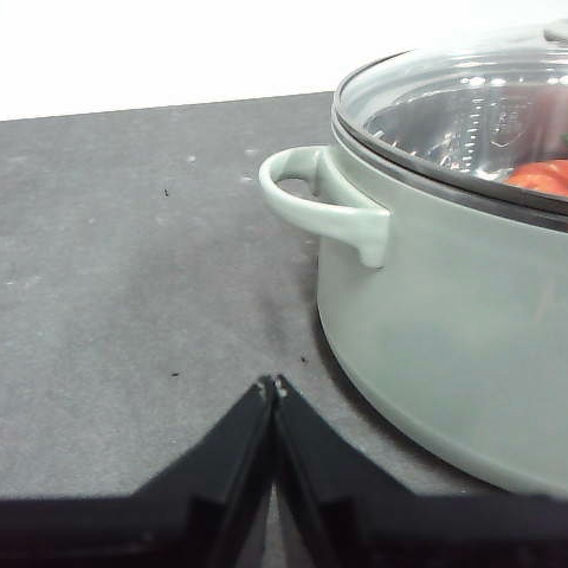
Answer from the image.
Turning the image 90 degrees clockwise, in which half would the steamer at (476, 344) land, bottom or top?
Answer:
bottom
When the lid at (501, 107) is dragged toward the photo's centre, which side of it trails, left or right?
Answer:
right
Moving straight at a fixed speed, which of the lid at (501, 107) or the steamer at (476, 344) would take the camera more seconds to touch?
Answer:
the lid
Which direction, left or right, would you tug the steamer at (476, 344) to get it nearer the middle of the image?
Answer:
left
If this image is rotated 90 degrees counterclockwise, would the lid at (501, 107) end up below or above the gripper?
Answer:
above
